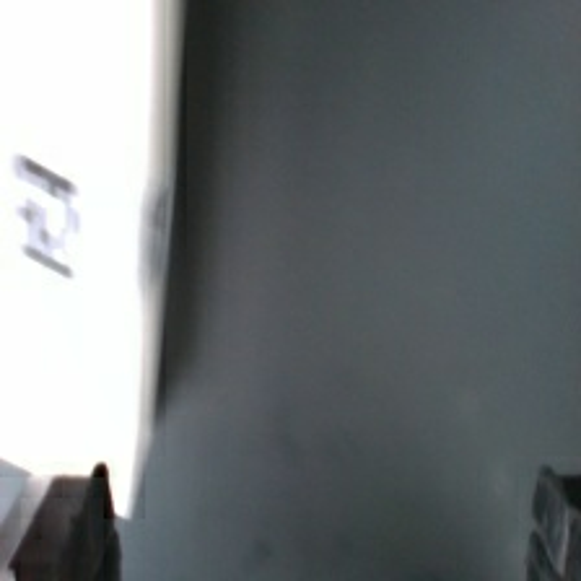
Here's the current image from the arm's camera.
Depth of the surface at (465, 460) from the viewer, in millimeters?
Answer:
188 millimeters
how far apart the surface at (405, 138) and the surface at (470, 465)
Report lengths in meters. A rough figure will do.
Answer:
0.09 meters
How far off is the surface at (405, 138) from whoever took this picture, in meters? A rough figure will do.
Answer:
0.16 meters
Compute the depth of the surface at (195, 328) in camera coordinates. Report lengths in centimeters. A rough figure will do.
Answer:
18 centimeters
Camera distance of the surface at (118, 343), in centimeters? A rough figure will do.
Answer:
15 centimeters
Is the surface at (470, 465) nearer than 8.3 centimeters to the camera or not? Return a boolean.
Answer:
false
